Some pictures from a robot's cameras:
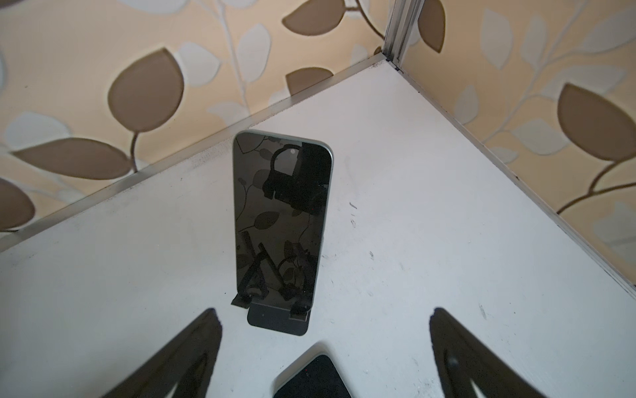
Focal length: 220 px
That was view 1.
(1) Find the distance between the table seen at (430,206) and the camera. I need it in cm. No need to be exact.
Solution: 32 centimetres, roughly.
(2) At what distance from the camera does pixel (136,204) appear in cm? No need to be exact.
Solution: Pixel (136,204) sits about 31 centimetres away.
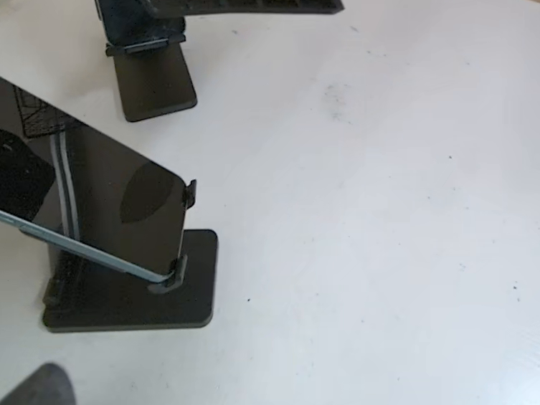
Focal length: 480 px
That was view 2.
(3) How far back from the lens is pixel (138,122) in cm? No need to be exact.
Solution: That's 47 centimetres.
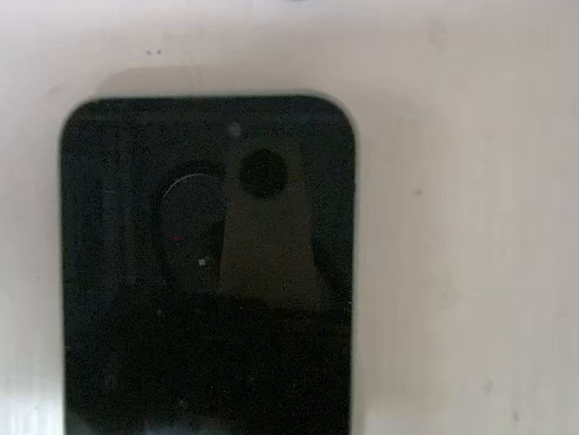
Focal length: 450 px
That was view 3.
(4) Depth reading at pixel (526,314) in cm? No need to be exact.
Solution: Around 12 centimetres.
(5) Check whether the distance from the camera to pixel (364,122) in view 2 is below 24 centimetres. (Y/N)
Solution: N
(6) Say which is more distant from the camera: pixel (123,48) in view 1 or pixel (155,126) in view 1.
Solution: The farther one is pixel (155,126) in view 1.
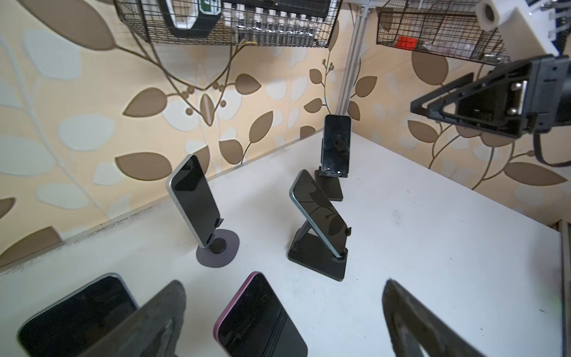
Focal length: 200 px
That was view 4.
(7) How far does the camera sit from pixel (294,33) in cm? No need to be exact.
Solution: 38 centimetres.
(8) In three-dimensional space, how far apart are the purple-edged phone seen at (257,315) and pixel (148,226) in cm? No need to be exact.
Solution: Close to 35 centimetres.
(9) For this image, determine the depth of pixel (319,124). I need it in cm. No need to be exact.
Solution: About 87 centimetres.
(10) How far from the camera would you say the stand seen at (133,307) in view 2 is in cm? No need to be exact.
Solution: It's 37 centimetres away.
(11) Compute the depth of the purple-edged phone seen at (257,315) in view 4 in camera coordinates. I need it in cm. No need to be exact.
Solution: It's roughly 22 centimetres from the lens.
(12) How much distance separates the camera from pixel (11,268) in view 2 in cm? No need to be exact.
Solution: I'd estimate 39 centimetres.
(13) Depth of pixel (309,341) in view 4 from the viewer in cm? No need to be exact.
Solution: Roughly 31 centimetres from the viewpoint.
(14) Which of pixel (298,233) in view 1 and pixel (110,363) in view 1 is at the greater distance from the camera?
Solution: It's pixel (110,363) in view 1.
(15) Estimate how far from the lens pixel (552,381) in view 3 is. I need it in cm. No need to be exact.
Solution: Roughly 12 centimetres.
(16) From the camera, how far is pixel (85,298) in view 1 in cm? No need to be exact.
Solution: It's 26 centimetres away.
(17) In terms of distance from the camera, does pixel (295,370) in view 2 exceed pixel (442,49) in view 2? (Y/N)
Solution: N
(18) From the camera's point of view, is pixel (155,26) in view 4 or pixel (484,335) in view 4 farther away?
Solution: Looks like pixel (484,335) in view 4.
